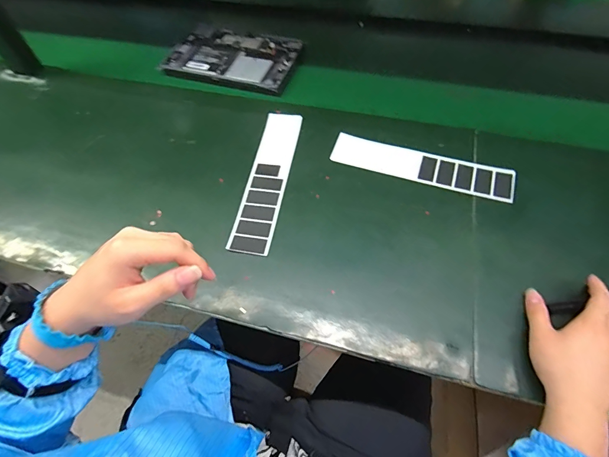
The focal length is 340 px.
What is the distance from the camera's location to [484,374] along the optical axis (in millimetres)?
376

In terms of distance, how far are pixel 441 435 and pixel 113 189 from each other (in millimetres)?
999

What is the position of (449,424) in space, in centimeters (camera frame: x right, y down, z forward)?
(38.5, 52.1, 90.6)

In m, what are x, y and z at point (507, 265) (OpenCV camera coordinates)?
(0.255, 0.046, 0.428)

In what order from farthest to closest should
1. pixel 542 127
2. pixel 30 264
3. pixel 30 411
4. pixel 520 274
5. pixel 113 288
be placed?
pixel 542 127 > pixel 30 264 > pixel 520 274 > pixel 30 411 > pixel 113 288

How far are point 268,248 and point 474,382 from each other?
0.951ft

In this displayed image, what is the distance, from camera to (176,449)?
283mm

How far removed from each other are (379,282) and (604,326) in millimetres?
232

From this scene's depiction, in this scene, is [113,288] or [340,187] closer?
[113,288]

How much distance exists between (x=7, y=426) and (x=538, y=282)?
0.561 metres

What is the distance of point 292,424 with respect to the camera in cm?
48.8

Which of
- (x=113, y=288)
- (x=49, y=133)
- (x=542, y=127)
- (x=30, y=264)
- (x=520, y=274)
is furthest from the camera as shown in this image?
(x=49, y=133)

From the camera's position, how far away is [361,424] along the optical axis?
0.500m

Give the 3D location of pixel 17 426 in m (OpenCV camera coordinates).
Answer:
(-0.249, 0.171, 0.296)

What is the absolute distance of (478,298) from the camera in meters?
0.415

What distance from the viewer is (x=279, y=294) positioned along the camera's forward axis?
0.434 metres

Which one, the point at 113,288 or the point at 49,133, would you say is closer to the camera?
the point at 113,288

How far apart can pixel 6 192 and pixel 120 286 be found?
0.491 metres

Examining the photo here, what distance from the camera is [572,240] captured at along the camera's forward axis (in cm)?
44.0

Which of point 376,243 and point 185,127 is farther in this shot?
point 185,127

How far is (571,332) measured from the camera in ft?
1.162

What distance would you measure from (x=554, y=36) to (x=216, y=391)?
0.968 metres

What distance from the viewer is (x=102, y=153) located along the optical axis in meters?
0.588
